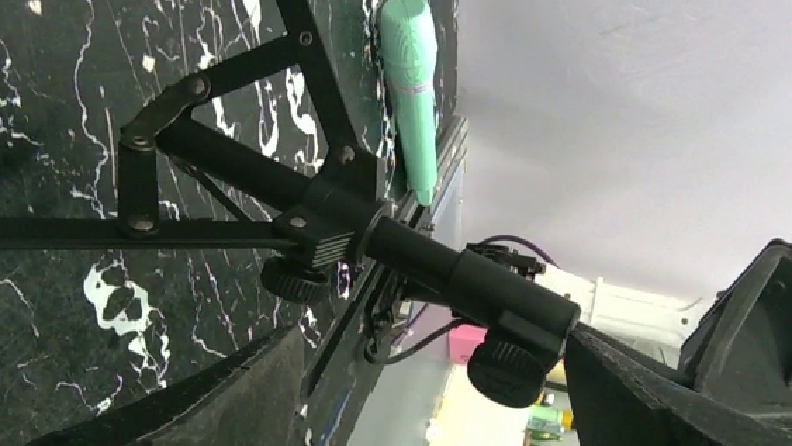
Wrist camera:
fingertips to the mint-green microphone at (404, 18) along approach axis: 32.8 cm
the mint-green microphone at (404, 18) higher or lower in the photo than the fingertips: higher
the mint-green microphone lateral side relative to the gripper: left
